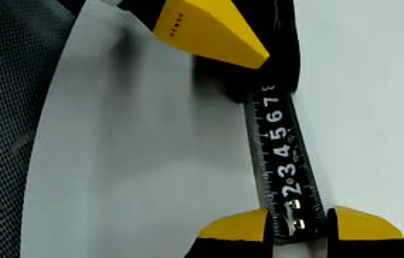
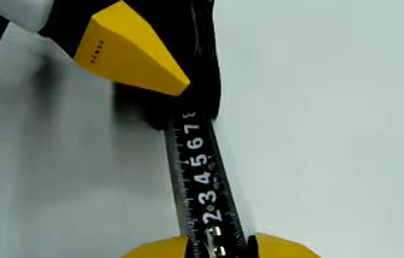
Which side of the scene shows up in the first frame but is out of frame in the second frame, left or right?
Left
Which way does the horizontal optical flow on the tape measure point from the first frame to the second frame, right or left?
Left
